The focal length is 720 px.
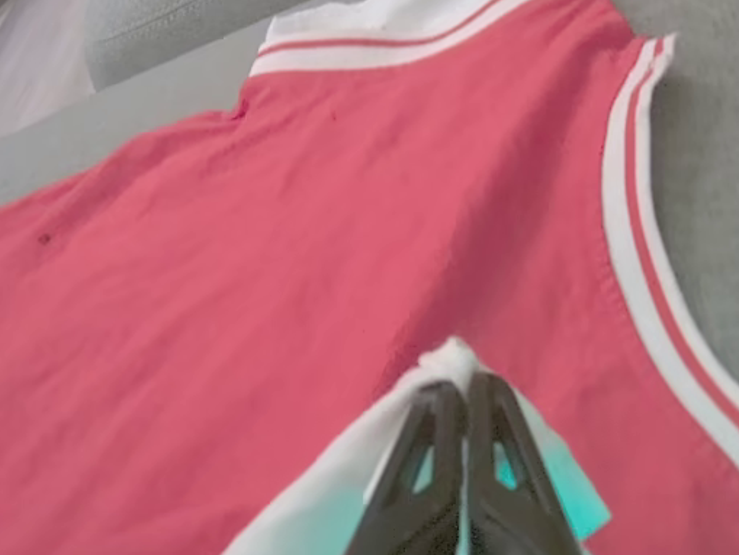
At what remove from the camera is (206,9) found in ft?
1.998

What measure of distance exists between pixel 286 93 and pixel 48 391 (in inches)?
6.09

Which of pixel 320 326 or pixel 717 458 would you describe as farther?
pixel 320 326

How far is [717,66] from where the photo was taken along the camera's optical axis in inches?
8.96

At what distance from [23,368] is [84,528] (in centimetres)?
9.1

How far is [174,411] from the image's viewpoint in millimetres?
253

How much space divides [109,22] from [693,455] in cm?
63.4

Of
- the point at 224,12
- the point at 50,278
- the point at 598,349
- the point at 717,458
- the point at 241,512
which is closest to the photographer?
the point at 717,458

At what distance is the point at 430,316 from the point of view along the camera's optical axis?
0.703 ft

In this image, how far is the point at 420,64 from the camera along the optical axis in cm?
29.2

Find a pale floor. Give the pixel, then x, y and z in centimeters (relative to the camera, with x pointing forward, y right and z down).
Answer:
[6,22], at (203.7, -94.1, -66.0)

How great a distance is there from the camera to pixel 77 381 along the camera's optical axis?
0.290m

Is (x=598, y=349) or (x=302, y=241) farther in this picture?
(x=302, y=241)

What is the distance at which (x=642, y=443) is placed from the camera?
0.550 feet

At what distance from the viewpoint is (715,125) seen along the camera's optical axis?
8.43 inches

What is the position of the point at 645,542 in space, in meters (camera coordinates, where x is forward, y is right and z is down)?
(0.154, 0.063, 0.061)

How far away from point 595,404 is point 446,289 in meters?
0.060

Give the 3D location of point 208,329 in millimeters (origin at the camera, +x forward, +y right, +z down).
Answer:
(267, -58, 19)
